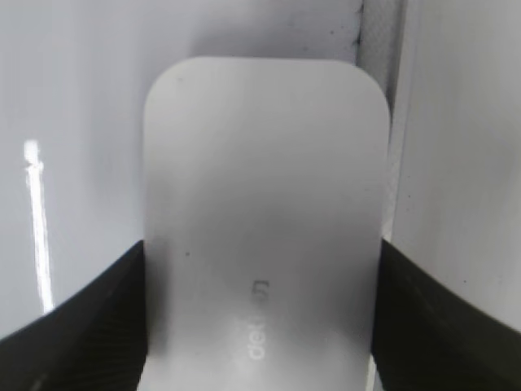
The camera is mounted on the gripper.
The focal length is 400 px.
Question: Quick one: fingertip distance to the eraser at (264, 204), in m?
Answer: 0.030

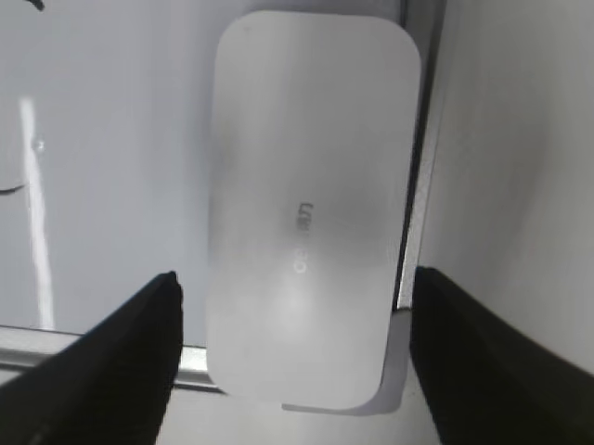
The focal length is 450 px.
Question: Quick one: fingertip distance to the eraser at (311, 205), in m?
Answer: 0.037

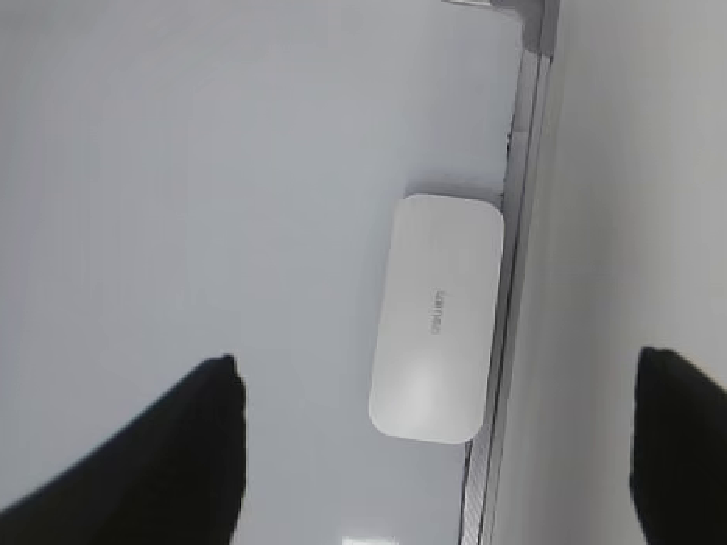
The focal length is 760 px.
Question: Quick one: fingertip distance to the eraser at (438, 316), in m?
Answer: 0.297

